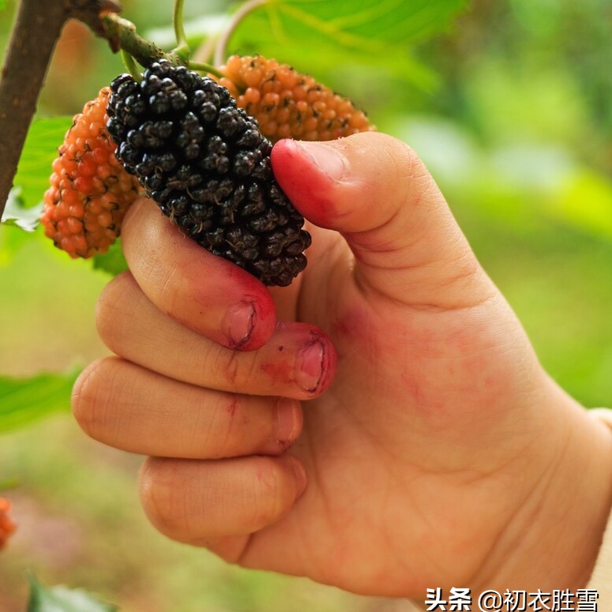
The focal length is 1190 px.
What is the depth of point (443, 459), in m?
0.20
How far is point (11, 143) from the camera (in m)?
0.14
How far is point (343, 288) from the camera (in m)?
0.20
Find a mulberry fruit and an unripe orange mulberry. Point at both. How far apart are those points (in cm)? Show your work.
Mulberry fruit: at (206, 170), depth ≈ 14.5 cm
Unripe orange mulberry: at (87, 185), depth ≈ 15.9 cm
Difference in the image plane ≈ 1.5 cm
Depth difference = 15.9 - 14.5 = 1.4 cm
Straight-line distance = √(difference in the image plane² + depth difference²) = √(1.5² + 1.4²) = 2.1 cm
